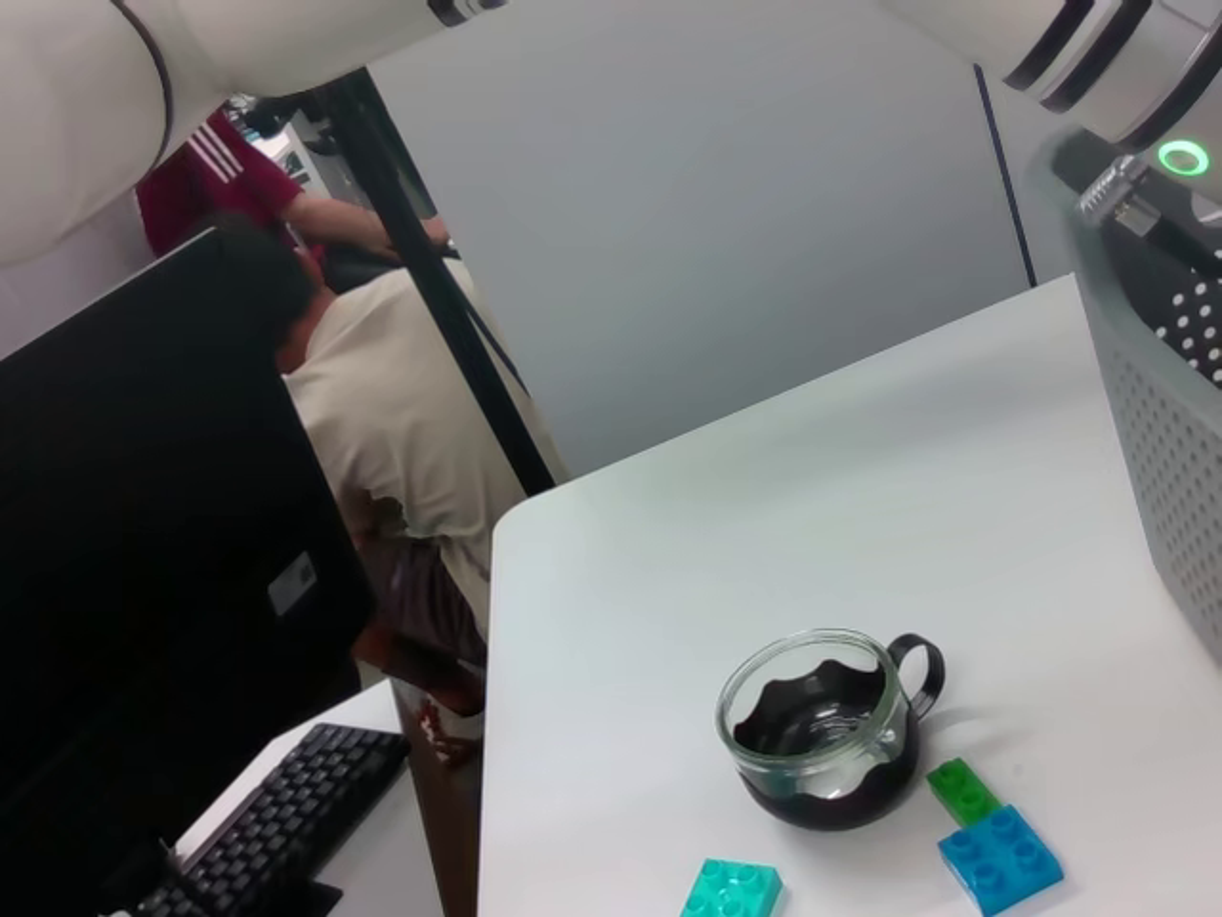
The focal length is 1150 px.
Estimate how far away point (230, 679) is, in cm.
85.6
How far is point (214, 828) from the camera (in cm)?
93.7
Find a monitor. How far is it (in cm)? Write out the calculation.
Position in the image: (155, 575)
Edges: (187, 243), (187, 828)
Span in the image = 828 - 243 = 585 px
Physical span ≈ 41.1 cm
Distance from the camera = focal length · physical span / span in the image = 1150 · 41.1 / 585 = 80.8 cm
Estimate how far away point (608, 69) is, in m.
0.80
